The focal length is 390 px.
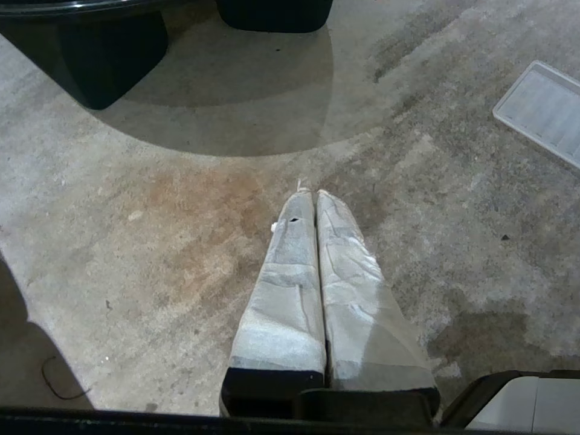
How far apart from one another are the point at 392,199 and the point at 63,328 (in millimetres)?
624

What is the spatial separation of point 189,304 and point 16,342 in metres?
0.299

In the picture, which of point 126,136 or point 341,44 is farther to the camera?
point 341,44

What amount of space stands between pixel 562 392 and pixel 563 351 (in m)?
0.298

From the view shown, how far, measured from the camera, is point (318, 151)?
0.771m

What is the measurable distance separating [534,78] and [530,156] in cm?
19.0

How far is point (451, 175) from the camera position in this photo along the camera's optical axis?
0.750m

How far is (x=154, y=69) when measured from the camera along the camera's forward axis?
85.2 centimetres

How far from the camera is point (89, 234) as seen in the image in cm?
71.0

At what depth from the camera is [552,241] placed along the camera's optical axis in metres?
0.701

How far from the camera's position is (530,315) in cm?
65.3

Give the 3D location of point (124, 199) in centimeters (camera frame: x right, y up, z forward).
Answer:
(-31.7, 3.4, 73.5)

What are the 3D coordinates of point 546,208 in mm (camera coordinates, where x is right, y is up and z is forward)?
(466, 16, 724)

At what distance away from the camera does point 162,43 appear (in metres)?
0.839

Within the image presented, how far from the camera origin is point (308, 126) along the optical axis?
2.600 feet

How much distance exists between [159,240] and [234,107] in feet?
1.041

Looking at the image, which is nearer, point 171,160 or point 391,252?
point 391,252

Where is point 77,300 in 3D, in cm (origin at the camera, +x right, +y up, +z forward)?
(-37.2, -14.6, 66.4)

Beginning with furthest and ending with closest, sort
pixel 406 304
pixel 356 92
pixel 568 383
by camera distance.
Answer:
pixel 356 92
pixel 406 304
pixel 568 383

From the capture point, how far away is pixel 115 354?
0.630 metres

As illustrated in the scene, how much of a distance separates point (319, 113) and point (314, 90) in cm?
6.0

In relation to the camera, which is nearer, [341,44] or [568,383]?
[568,383]

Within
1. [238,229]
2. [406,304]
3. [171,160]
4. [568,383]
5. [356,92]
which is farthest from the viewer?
[356,92]
